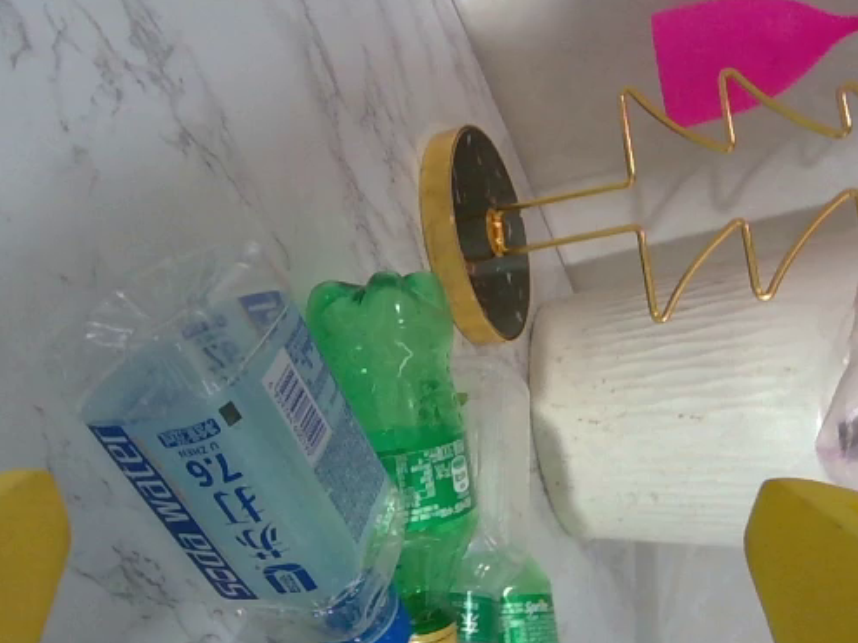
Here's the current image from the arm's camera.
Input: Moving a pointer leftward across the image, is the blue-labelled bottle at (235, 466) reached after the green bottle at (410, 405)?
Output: Yes.
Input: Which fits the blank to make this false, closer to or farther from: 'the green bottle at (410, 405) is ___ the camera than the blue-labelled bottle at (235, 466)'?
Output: Closer to.
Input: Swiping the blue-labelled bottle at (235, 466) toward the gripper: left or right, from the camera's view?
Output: Right.
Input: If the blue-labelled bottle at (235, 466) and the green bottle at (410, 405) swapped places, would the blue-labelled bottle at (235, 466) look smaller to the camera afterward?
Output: Yes.
